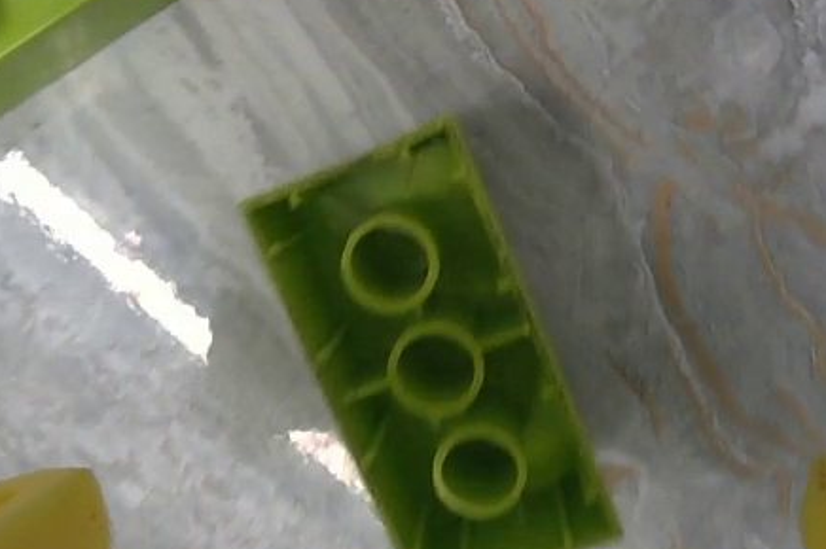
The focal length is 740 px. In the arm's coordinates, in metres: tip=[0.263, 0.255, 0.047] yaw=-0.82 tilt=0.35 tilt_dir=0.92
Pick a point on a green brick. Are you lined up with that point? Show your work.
Green brick: pixel (429, 362)
Going straight down, the gripper lands at: (459, 454)
Offset right in the image ≈ -0.005 m
Offset up in the image ≈ 0.011 m
Image right, in the arm's axes = (cos(yaw), sin(yaw)) = (cos(-0.82), sin(-0.82)) = (0.682, -0.731)
Image up, in the arm's axes = (-sin(yaw), cos(yaw)) = (0.731, 0.682)
Move = offset right · image right + offset up · image up = -0.005 · (0.682, -0.731) + 0.011 · (0.731, 0.682) = (0.005, 0.011) m
New position = tip + move = (0.263, 0.255) + (0.005, 0.011) = (0.268, 0.266) m
Distance to move = √(0.005² + 0.011²) = 0.012 m
Lined up (within 0.02 m)? 0.012 < 0.02, so yes
